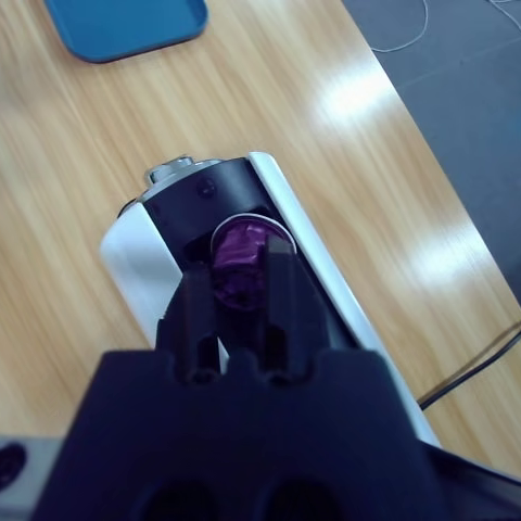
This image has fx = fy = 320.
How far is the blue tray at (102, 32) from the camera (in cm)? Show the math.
Physical size ~ 15.5 cm
Edge pixels: (58, 31), (202, 31)
Apparent size = 202 - 58 = 144 px
Depth = focal length * physical size / apparent size = 320 * 15.5 / 144 = 34.4 cm
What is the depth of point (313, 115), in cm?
39.5
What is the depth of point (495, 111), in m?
1.44
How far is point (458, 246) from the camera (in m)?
0.41
